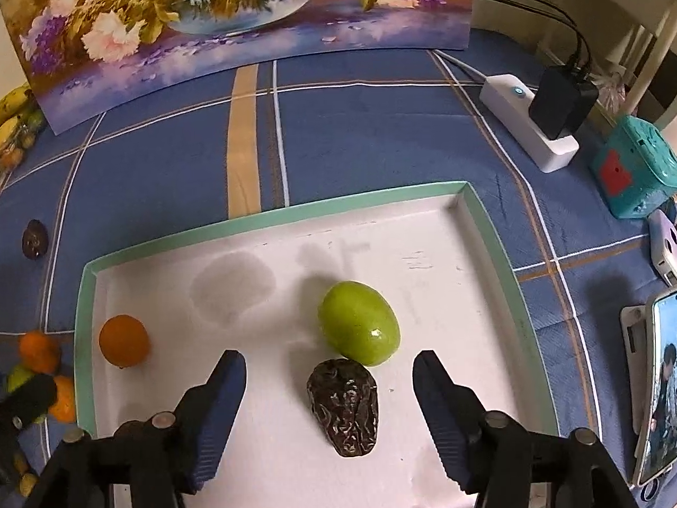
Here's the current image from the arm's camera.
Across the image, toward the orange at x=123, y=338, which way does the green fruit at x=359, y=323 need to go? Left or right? left
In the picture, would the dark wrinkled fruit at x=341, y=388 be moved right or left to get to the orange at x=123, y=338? left
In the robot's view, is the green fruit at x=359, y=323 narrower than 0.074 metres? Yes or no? yes
